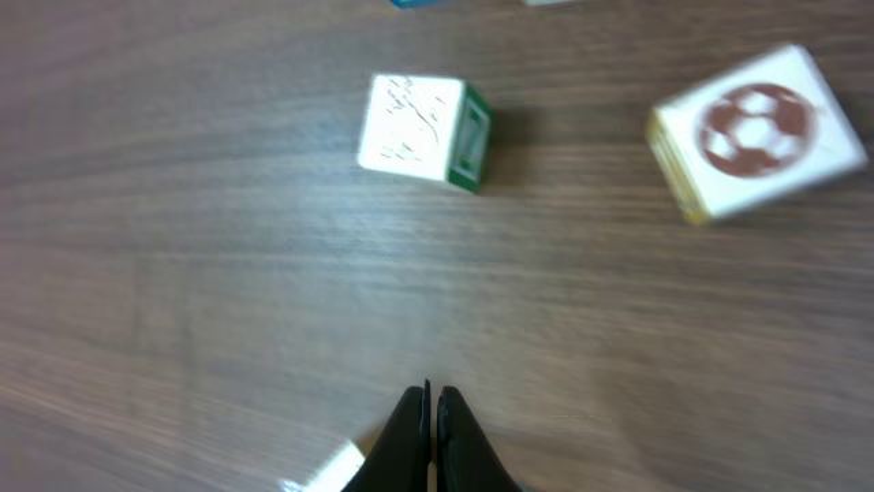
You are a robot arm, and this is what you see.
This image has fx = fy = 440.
between the circle and the green-faced cube at pixel 429,114 which is further from camera
Answer: green-faced cube
Determine whether the green-faced cube at pixel 429,114 is narrower than 5cm.
Answer: Yep.
Roughly how far is the green-faced cube at pixel 429,114 from the circle at pixel 757,125 in the actual scene (cm)? Number only.
Answer: 8.0
